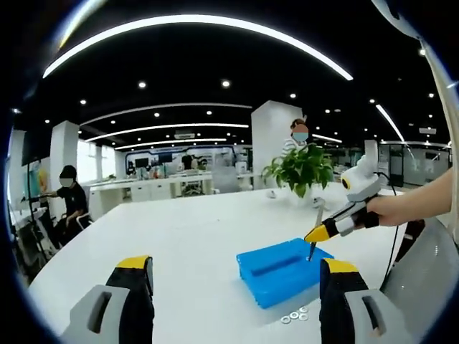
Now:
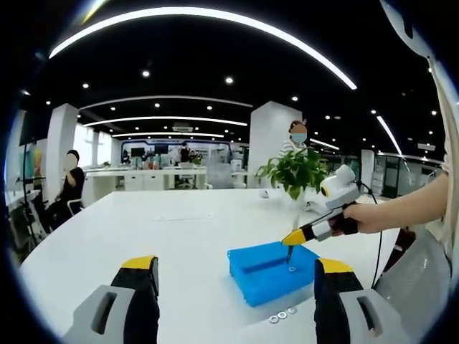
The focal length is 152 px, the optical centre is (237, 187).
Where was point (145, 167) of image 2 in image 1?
[150, 177]
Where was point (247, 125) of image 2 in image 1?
[249, 126]
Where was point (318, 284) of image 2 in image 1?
[324, 285]
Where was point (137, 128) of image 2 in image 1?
[139, 139]
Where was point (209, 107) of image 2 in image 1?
[209, 112]
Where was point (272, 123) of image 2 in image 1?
[272, 122]
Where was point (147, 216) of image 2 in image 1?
[155, 226]
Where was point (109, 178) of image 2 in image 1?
[115, 191]
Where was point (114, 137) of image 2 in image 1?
[117, 150]
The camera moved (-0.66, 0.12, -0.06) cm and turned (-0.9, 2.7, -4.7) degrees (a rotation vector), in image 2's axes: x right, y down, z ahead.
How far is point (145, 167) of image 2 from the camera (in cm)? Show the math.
Match in image 1: (150, 177)
Lens distortion: too large to triangulate
Estimated depth ~ 463.3 cm
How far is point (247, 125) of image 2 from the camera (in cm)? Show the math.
Match in image 1: (249, 126)
Lens distortion: small
With the camera's turn undone = (249, 126) rotated by (0.9, -2.7, 4.7) degrees = (247, 124)
Parallax in y = 124 - 125 = -1 px, too small to triangulate
Estimated depth ~ 484.1 cm
